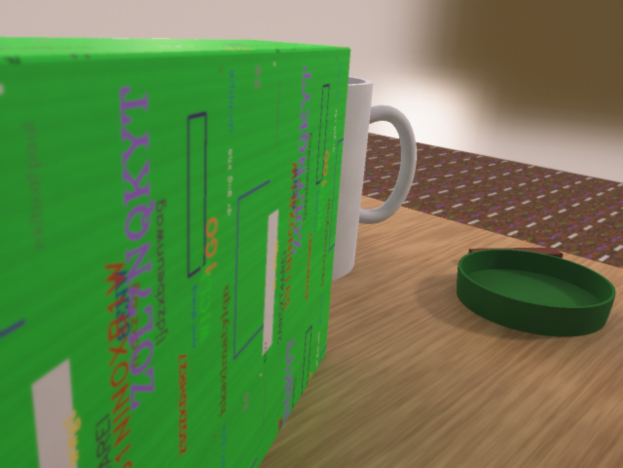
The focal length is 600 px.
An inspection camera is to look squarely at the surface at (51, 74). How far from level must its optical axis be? ~0°.
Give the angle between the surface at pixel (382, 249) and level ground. ~0°.
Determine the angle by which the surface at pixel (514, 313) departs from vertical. ~4°.
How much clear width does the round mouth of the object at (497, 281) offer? ~8 centimeters.
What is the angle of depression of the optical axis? ~19°.
